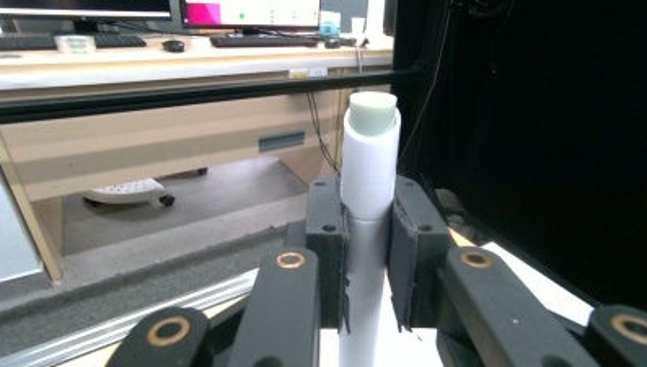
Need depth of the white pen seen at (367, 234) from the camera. Approximately 9.4 cm.
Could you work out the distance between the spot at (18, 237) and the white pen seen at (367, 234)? Approximately 142.9 cm.
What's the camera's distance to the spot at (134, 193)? Approximately 161.1 cm.
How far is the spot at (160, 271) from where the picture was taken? Approximately 134.6 cm.
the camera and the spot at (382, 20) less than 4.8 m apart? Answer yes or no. Yes.
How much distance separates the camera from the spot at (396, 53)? Approximately 130.9 cm.
